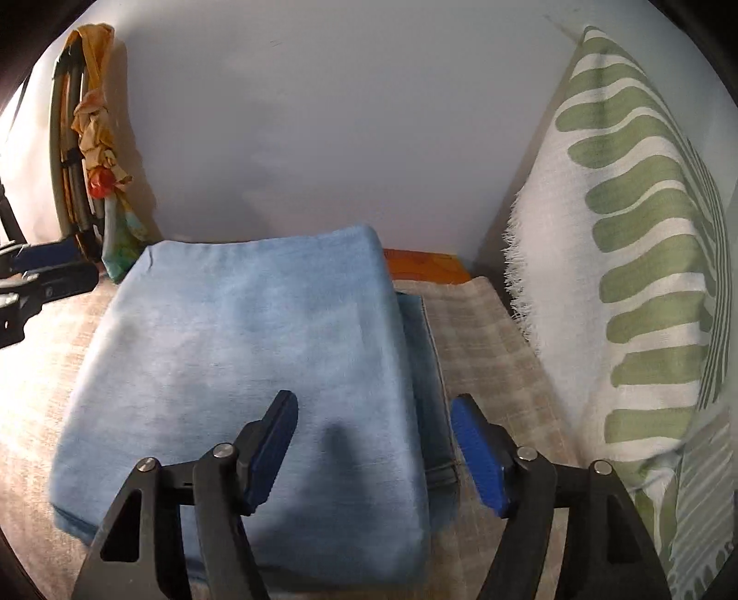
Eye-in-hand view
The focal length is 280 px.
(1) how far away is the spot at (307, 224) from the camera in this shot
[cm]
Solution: In this image, the depth of the spot at (307, 224) is roughly 33.2 cm.
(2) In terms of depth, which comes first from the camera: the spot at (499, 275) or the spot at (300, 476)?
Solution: From the camera's viewpoint, the closer of the spot at (499, 275) and the spot at (300, 476) is the spot at (300, 476).
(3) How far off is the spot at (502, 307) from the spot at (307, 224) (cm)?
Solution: Going straight from the spot at (307, 224) to the spot at (502, 307) covers 24.5 cm.
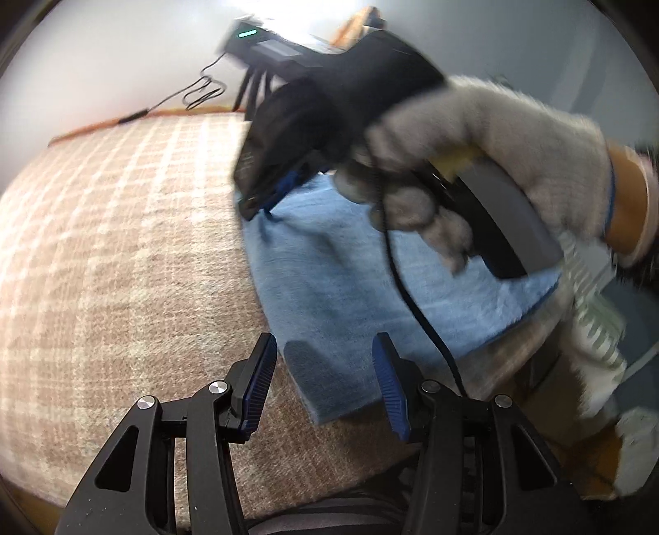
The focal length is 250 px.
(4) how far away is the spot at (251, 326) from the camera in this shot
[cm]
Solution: In this image, the depth of the spot at (251, 326) is roughly 16.5 cm.
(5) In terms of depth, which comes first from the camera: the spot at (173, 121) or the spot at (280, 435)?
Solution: From the camera's viewpoint, the closer of the spot at (173, 121) and the spot at (280, 435) is the spot at (280, 435).
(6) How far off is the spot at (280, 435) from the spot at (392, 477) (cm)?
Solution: Going straight from the spot at (392, 477) to the spot at (280, 435) covers 7.9 cm.
